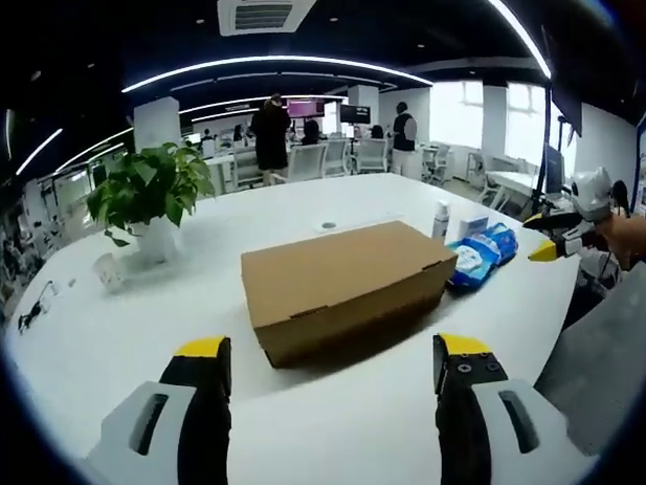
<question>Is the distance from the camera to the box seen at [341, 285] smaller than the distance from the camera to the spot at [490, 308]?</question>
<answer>yep</answer>
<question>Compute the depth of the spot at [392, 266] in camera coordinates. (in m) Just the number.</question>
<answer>0.277</answer>
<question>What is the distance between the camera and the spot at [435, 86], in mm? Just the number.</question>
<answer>4287</answer>
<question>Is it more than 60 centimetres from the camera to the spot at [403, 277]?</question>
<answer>nope</answer>
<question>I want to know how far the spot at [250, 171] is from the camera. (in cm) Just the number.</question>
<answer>296.1</answer>
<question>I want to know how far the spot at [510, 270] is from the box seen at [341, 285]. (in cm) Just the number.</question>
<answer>42.7</answer>
